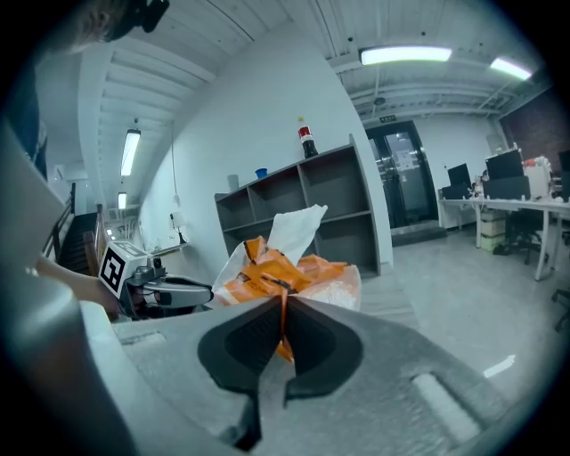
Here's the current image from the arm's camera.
Prompt: distance camera the surface at (239, 144)
Answer in a sentence.
Response: The range from the camera to the surface at (239, 144) is 85.2cm.

Prompt: Which sits closer to the camera, the surface at (279, 205) or the surface at (193, 262), in this frame? Answer in a sentence.
Response: Between the surface at (279, 205) and the surface at (193, 262), the one that comes first in depth is the surface at (279, 205).

Prompt: Distance between the surface at (290, 116) and the surface at (193, 262) please
Answer in a sentence.
Response: Taking depth into account, the surface at (290, 116) and the surface at (193, 262) are 176.1cm apart.

Prompt: Check whether the distance from the camera to the surface at (339, 113) exceeds 30cm. (Y/N)
Response: Y

Prompt: Checking: how far is the surface at (362, 291) from my camera right now? Answer in a sentence.
Response: In this image, the depth of the surface at (362, 291) is roughly 43.4cm.

Prompt: i need the depth for the surface at (290, 116)
Answer in a sentence.
Response: The depth of the surface at (290, 116) is 66.0cm.

Prompt: How far is the surface at (193, 199) from me, looking through this camera? Answer in a sentence.
Response: From where the picture was taken, the surface at (193, 199) is about 121.4cm away.

Prompt: In three-dimensional space, how far apart are the surface at (193, 199) and the surface at (239, 144)? Answer in a sentence.
Response: The surface at (193, 199) and the surface at (239, 144) are 77.6cm apart.

